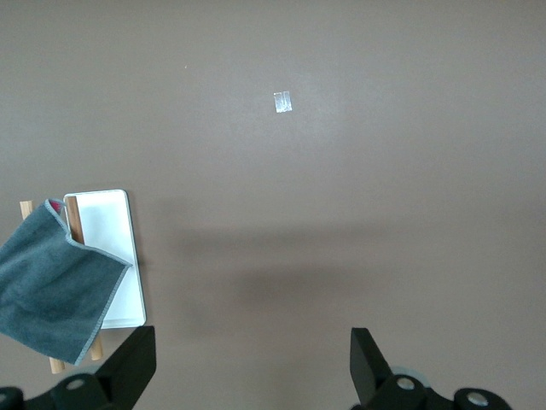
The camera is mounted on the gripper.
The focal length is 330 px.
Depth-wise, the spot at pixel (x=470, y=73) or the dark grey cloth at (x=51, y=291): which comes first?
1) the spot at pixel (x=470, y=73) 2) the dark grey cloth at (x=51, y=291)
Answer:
2) the dark grey cloth at (x=51, y=291)
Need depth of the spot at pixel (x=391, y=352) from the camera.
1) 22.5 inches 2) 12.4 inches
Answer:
1) 22.5 inches
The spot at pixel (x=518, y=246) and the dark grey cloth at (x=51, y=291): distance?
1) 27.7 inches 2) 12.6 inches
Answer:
1) 27.7 inches
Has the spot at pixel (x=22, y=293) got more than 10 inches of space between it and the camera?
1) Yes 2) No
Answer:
1) Yes
